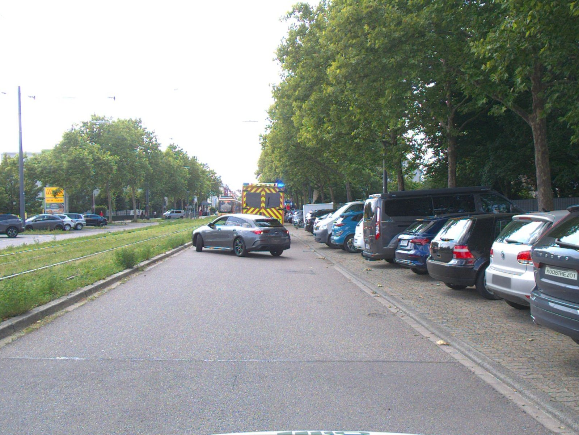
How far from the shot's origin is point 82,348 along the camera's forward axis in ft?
21.7

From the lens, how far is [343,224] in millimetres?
22717

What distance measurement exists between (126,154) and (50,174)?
20.2 metres

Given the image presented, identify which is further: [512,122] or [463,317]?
[512,122]

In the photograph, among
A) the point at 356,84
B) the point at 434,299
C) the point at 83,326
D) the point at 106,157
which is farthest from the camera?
the point at 106,157

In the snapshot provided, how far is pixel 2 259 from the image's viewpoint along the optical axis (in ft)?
62.5

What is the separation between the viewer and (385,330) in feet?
26.1

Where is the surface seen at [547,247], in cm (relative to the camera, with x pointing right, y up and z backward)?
(262, -28, -592)

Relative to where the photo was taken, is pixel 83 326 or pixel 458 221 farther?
pixel 458 221

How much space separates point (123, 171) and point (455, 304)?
6707cm

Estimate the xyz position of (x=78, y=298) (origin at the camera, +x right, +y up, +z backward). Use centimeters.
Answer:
(-354, -130, -983)

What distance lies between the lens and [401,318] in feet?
28.8

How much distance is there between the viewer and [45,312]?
8250 mm

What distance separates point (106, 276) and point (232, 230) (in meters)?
8.58

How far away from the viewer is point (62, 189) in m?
60.0

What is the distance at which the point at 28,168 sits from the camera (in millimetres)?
55391

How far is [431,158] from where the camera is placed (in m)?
38.7

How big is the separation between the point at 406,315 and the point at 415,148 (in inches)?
1088

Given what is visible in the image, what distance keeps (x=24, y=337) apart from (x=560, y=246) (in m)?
6.14

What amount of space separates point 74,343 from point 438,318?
198 inches

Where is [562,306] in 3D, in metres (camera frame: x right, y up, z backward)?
(2.61, -0.81, -5.58)

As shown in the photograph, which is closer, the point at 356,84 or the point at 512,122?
the point at 356,84

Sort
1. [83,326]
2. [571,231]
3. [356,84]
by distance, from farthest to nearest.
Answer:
1. [356,84]
2. [83,326]
3. [571,231]
